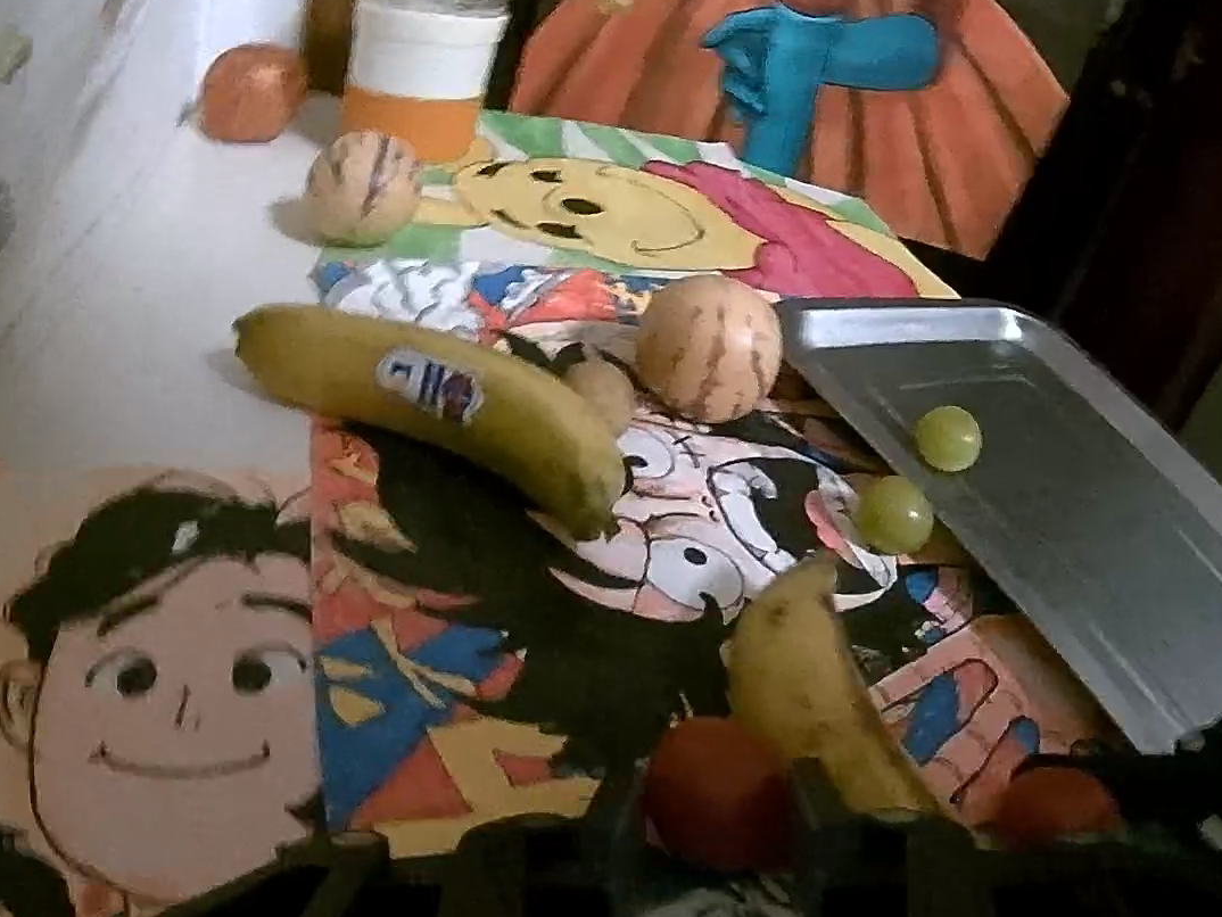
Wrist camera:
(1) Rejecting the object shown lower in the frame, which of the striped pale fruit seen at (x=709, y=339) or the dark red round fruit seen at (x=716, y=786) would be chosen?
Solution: The striped pale fruit.
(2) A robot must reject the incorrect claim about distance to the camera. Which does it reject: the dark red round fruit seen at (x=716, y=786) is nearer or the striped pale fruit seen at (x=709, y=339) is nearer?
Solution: The striped pale fruit is nearer.
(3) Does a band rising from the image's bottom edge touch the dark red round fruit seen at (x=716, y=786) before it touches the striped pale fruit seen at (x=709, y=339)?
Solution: Yes.
